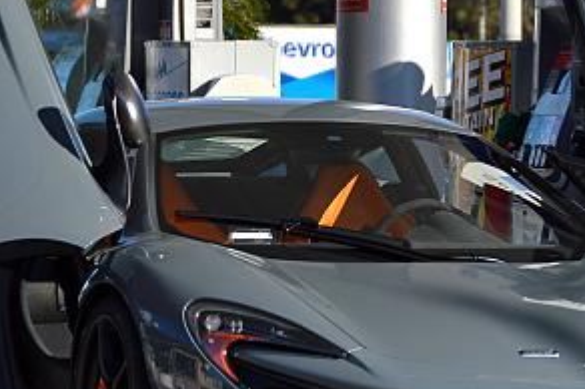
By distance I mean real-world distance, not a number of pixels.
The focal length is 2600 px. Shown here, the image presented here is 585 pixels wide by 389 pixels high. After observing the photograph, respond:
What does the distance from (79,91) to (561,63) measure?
5374 mm

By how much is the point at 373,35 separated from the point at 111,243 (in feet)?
21.7

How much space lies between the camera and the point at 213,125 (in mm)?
8614

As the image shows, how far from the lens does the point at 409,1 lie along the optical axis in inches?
569

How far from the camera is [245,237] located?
26.4ft

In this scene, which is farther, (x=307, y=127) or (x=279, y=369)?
(x=307, y=127)

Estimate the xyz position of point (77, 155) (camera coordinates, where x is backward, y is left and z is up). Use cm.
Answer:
(-827, 69, 12)

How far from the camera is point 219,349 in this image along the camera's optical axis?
7240 millimetres

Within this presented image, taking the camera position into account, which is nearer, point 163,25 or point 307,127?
point 307,127

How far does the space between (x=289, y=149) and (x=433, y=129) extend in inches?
23.6

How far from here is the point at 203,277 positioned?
24.7ft

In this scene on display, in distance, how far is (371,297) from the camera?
754 centimetres

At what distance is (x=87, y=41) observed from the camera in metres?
18.2

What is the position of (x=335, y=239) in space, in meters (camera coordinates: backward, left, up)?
(-8.07, -0.13, -0.14)

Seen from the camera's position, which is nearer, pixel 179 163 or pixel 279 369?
pixel 279 369

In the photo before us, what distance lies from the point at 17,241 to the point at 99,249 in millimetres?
257

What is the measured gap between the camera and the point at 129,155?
8.31 metres

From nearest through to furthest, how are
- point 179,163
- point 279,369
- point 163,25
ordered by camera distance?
point 279,369
point 179,163
point 163,25

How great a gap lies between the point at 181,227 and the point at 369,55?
21.4ft

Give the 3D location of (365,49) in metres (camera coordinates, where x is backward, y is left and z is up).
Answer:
(-14.54, -0.41, 0.81)

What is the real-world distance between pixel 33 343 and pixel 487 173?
163cm

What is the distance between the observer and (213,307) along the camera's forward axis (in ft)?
24.2

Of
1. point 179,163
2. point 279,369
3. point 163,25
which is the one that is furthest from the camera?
point 163,25
